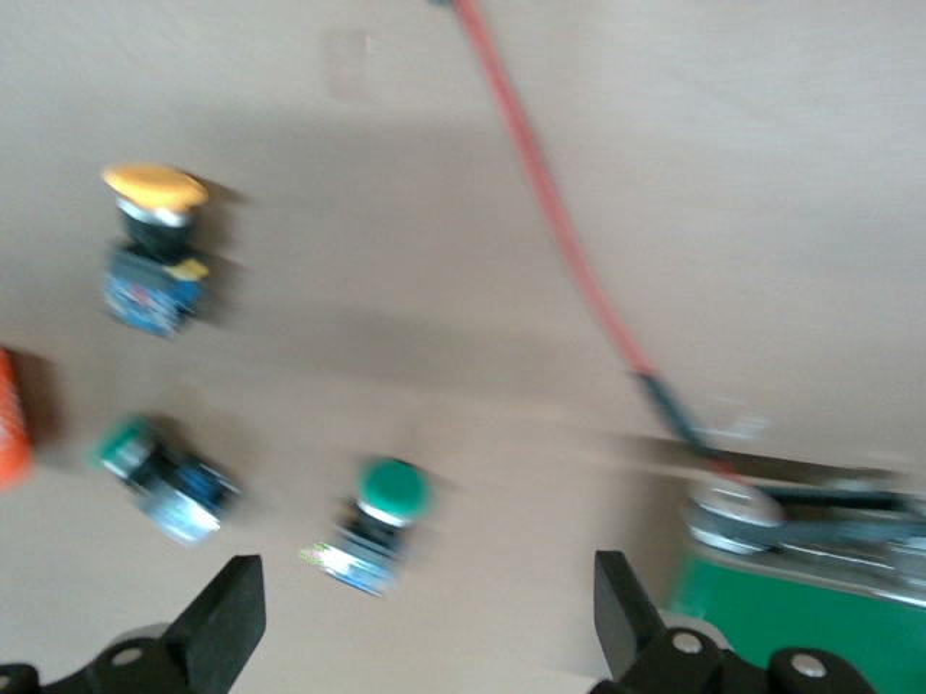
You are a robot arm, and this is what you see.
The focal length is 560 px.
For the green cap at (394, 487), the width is 4.1 cm.
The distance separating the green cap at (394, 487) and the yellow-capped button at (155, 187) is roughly 19.3 cm.
